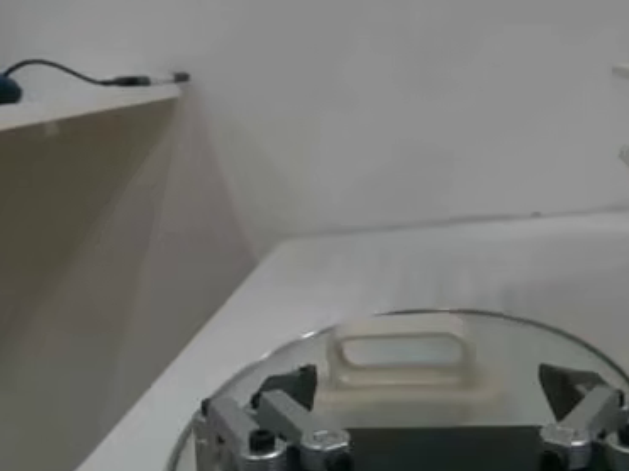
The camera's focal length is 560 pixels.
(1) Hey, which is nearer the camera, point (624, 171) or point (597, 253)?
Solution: point (597, 253)
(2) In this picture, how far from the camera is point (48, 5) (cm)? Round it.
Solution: 72
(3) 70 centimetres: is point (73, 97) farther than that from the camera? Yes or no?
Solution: No.
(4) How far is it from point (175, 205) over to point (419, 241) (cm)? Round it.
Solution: 33
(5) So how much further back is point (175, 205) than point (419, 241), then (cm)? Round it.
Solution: 12
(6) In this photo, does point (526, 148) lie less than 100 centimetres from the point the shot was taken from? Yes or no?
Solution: Yes.
